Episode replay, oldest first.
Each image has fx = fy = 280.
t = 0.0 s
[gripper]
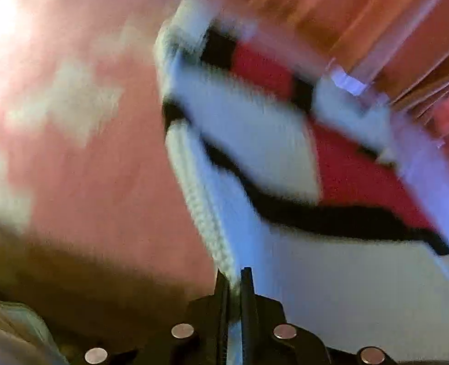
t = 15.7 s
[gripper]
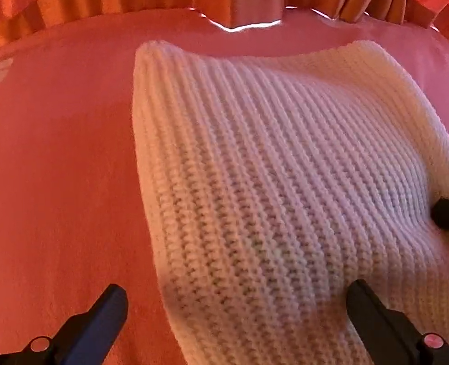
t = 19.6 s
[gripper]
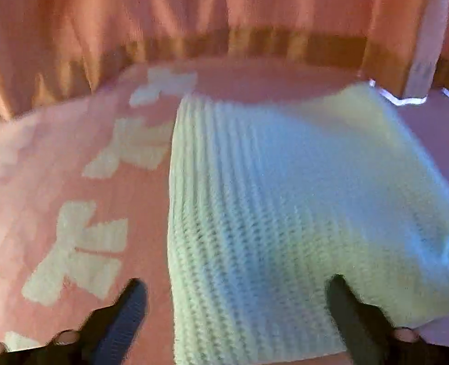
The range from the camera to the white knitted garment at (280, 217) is 0.159 m.
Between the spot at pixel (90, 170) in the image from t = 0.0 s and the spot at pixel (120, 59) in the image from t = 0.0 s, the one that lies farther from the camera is the spot at pixel (120, 59) in the image from t = 0.0 s.
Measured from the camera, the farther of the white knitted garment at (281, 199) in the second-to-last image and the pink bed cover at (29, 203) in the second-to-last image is the pink bed cover.
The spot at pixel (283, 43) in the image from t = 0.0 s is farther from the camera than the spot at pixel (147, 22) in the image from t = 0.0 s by 0.185 m.
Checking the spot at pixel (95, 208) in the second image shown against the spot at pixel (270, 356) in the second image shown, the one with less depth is the spot at pixel (270, 356) in the second image shown.
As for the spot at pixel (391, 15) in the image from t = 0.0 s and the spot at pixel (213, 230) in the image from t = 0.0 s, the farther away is the spot at pixel (391, 15) in the image from t = 0.0 s.
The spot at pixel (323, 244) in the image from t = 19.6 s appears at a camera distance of 0.149 m.
